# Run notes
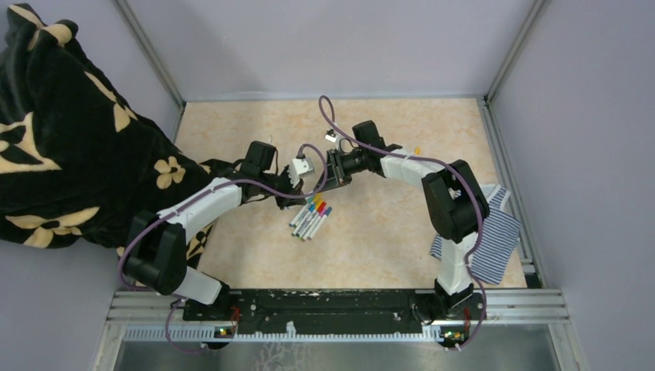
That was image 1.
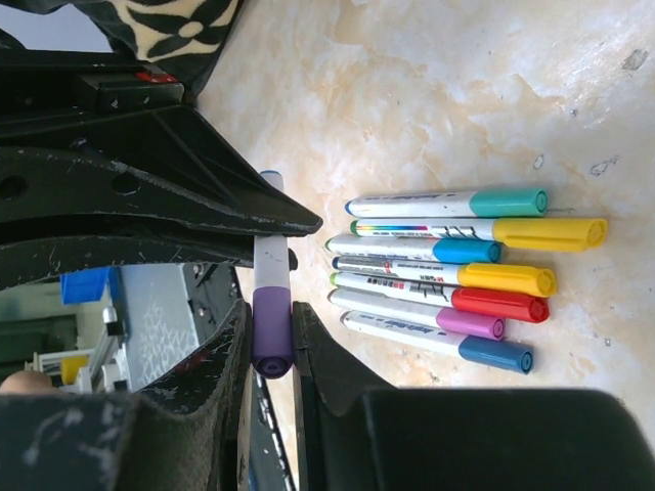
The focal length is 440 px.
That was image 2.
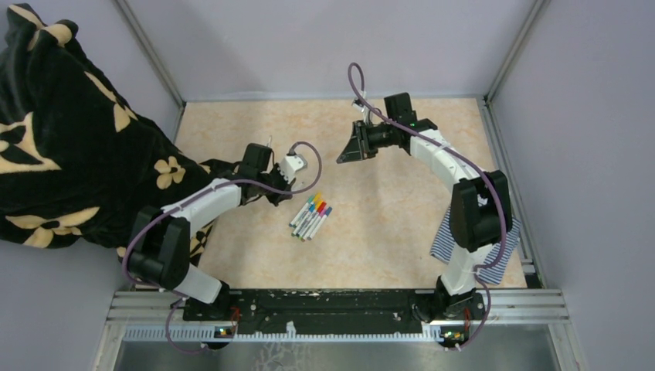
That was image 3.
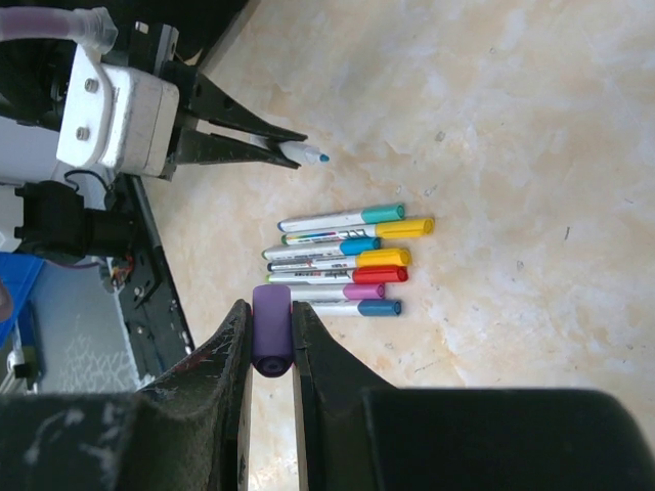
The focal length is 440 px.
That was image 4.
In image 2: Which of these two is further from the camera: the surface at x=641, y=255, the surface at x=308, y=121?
the surface at x=308, y=121
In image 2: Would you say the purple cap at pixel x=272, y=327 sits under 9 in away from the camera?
yes
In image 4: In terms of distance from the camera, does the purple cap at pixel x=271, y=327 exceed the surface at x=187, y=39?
no
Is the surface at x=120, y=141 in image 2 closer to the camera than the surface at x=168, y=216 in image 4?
yes
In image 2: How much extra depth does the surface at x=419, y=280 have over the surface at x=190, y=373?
6.4 in
